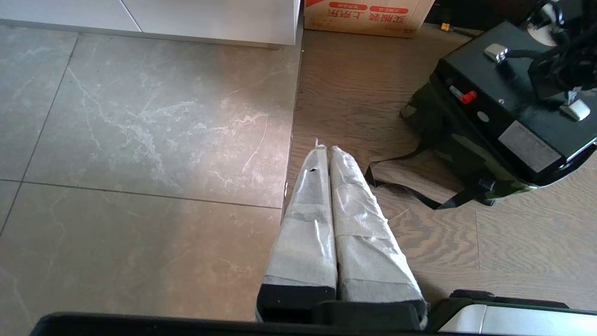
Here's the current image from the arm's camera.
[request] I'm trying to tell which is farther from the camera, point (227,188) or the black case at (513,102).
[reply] point (227,188)
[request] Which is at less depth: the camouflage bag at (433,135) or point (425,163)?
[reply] the camouflage bag at (433,135)
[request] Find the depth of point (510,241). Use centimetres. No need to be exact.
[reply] 66 centimetres
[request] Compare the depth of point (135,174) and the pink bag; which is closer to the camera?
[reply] The camera can't see the pink bag from here.
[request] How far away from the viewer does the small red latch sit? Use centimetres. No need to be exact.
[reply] 56 centimetres
